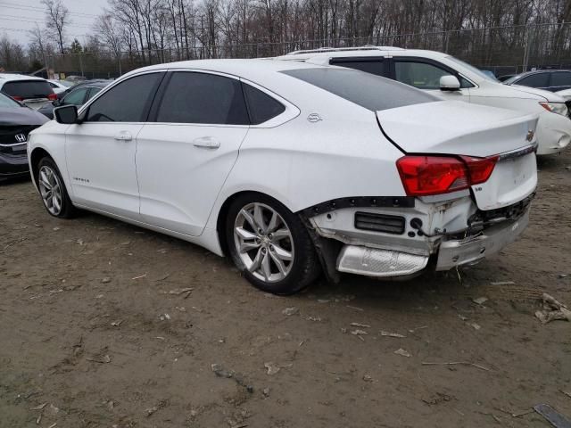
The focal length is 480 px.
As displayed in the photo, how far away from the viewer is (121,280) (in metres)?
3.84

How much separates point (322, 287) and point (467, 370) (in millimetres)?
1237

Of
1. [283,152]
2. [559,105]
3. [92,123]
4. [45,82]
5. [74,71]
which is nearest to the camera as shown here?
[283,152]

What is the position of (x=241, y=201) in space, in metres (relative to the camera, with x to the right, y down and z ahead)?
(-0.32, -0.09, 3.42)

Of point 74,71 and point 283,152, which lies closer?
point 283,152

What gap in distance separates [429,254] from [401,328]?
0.61 metres

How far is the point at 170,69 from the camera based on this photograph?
13.3 feet

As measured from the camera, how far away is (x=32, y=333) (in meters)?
3.12

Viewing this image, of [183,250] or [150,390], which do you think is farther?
[183,250]

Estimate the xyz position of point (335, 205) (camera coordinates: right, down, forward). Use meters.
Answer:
(0.30, -0.05, 2.85)

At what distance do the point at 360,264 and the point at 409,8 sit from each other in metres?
32.9

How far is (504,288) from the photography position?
11.5ft

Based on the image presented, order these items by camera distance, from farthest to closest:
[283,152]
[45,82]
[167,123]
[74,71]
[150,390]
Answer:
[74,71], [45,82], [167,123], [283,152], [150,390]

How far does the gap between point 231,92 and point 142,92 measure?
1123 mm

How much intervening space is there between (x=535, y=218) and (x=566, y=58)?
13.3 meters

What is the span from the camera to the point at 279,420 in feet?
7.56

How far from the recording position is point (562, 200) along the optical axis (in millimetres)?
5852

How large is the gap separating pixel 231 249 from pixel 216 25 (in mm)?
38081

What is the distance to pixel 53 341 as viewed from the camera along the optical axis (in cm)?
301

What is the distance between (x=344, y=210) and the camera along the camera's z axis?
112 inches

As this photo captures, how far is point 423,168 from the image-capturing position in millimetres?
2551

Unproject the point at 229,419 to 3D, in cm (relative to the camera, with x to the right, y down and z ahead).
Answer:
(-27, 100, 232)

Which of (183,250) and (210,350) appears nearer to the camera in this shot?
(210,350)
